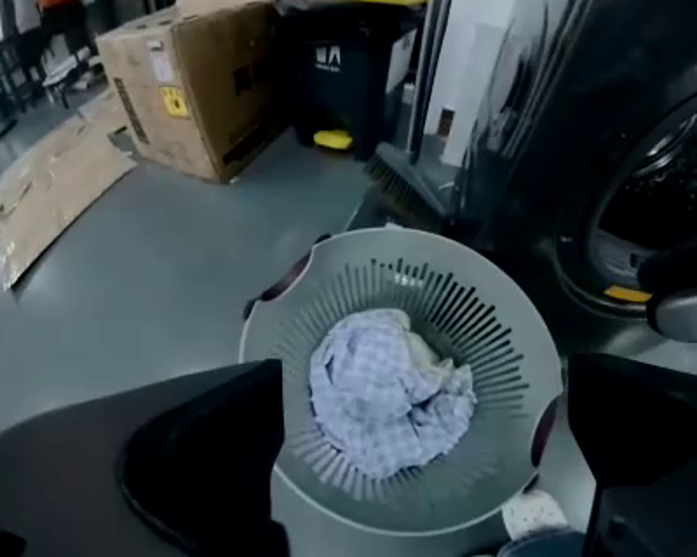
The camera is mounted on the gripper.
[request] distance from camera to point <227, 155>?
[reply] roughly 77 centimeters
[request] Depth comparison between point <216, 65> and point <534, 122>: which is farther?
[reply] point <216, 65>
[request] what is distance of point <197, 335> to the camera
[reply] roughly 60 centimeters
